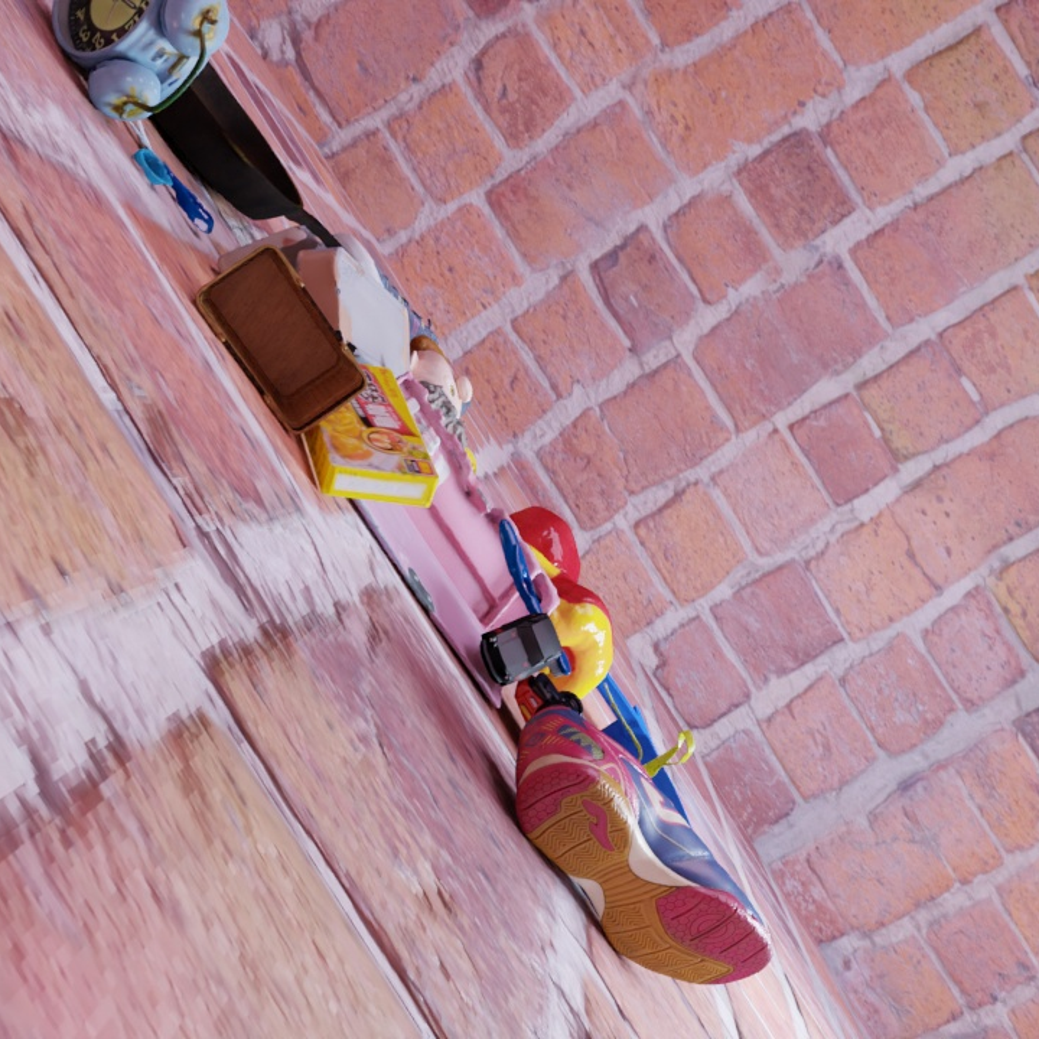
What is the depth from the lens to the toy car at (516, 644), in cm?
97.6
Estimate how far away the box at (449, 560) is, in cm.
101.2
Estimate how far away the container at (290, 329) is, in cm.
86.2
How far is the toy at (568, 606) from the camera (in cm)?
126.0
